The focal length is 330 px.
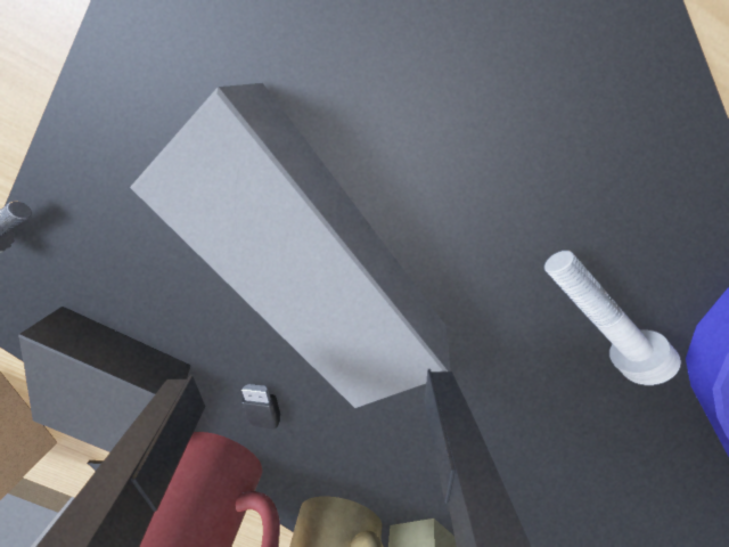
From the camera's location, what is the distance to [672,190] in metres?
0.10

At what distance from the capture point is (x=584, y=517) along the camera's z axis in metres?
0.21

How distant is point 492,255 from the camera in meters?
0.12

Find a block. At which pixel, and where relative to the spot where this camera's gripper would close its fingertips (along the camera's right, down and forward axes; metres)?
(294, 245), offset (-0.006, -0.043, 0.003)

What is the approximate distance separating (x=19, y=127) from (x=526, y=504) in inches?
12.70

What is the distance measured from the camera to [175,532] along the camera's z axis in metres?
0.18

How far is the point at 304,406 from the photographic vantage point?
193 mm

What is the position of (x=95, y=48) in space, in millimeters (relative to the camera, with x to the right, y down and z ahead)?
(-89, -74, 109)

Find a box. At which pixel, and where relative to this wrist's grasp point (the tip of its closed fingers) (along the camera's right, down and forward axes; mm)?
(90, 376), offset (-124, 18, 69)

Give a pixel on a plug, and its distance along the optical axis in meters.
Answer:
(261, 407), 0.186 meters

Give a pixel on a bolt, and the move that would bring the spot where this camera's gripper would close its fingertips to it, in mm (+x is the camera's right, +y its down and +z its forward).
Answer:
(615, 325), offset (103, -16, 16)

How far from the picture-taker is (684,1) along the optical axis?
0.08 metres

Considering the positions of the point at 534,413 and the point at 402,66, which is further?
the point at 534,413

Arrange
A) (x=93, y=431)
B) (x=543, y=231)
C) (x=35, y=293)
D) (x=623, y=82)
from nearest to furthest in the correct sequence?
1. (x=623, y=82)
2. (x=543, y=231)
3. (x=35, y=293)
4. (x=93, y=431)

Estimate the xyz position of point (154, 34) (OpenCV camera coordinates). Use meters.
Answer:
(-0.066, -0.075, 0.104)

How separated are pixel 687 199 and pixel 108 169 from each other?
206 millimetres

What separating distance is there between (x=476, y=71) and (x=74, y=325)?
0.22 metres

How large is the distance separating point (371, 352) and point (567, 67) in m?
0.11

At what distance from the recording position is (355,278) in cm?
10.5

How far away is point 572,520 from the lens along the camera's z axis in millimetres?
210

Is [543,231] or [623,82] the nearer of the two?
[623,82]
